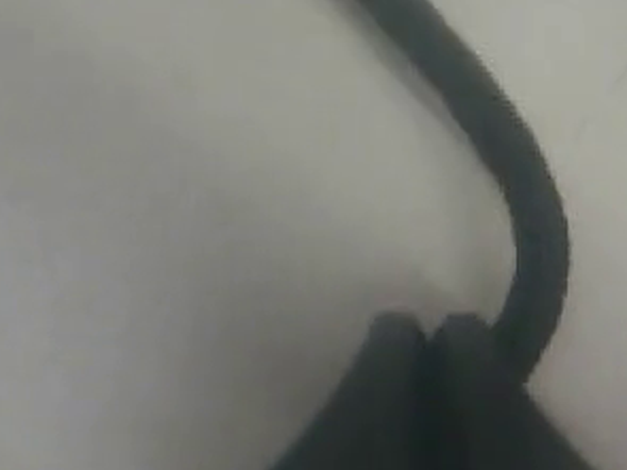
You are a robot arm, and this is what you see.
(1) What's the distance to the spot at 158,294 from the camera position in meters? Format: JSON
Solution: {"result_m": 0.142}
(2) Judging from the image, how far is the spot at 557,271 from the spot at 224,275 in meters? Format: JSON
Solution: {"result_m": 0.045}
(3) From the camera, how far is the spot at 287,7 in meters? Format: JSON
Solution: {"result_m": 0.147}
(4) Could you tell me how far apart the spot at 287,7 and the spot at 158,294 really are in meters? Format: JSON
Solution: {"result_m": 0.043}
